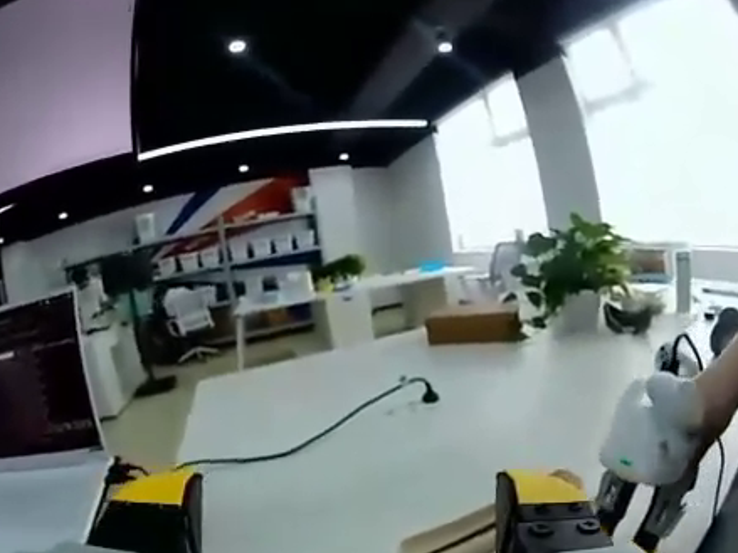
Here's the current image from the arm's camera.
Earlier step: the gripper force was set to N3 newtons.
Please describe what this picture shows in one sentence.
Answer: The picture shows a bright office with a dark ceiling, where a black cable lies on a white table near a brown box and a leafy green plant, with yellow and black gripper parts in the foreground.
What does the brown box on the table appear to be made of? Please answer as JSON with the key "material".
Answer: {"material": "cardboard"}
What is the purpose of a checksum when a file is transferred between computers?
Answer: A checksum is used to verify that the file was not altered or corrupted during the transfer.
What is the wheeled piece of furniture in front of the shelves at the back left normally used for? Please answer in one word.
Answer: Sitting
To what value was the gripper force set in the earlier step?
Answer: The gripper force was set to N3 newtons.
Estimate the camera's range to pixel column 617, row 184. Answer in a sentence.
Answer: I'd say 2.27m.
